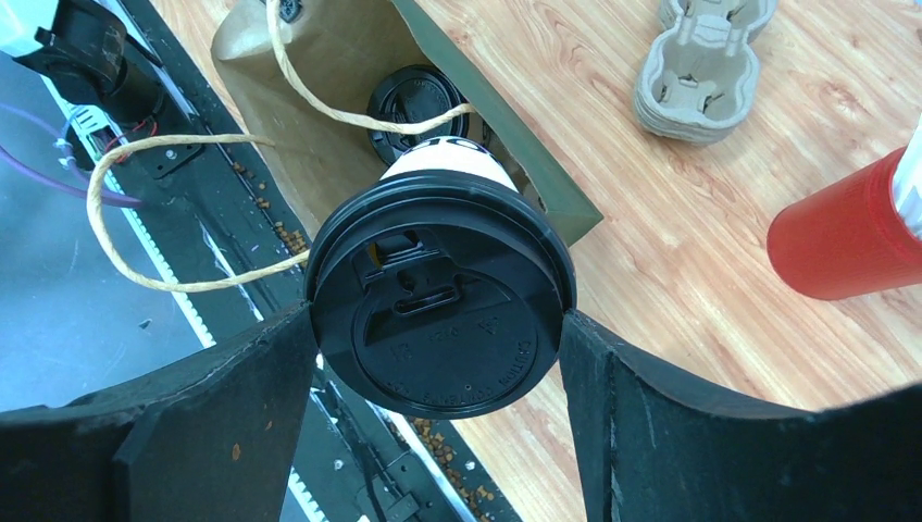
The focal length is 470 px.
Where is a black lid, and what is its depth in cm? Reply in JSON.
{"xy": [443, 287], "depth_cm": 13.3}
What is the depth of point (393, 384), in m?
0.150
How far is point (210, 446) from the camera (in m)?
0.064
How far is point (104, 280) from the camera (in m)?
0.516
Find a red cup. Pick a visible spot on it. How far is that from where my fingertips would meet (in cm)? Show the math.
Where the fingertips would meet: pixel (437, 315), depth: about 14.9 cm
Red cup: pixel (843, 245), depth: about 38.3 cm
Ahead = object depth - fingertip depth = 38.3 - 14.9 = 23.4 cm
Right of the fingertips: about 32.7 cm
Down from the fingertips: about -2.9 cm
Distance = sqrt(ahead^2 + right^2 + down^2) = sqrt(23.4^2 + 32.7^2 + (-2.9)^2) = 40.3 cm
